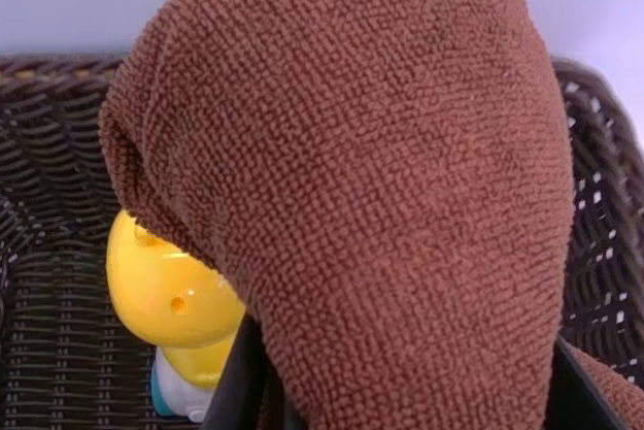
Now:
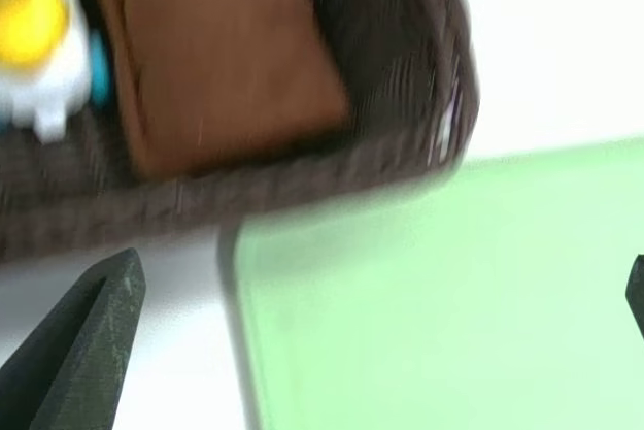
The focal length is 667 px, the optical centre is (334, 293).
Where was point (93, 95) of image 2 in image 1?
hidden
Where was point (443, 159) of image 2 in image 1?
out of view
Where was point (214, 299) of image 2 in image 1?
out of view
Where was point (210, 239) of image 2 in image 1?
out of view
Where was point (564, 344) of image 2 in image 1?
out of view
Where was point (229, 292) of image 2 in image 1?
out of view
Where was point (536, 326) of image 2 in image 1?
out of view
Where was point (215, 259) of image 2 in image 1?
out of view
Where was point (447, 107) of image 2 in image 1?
out of view
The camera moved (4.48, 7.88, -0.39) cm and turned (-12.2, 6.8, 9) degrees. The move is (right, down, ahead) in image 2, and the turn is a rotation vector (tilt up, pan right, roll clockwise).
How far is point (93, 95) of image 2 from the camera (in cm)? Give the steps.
In image 1: hidden, so can't triangulate
Estimated depth ≈ 29.6 cm
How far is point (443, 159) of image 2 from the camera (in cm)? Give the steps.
In image 1: out of view, so can't triangulate
Estimated depth ≈ 23.3 cm
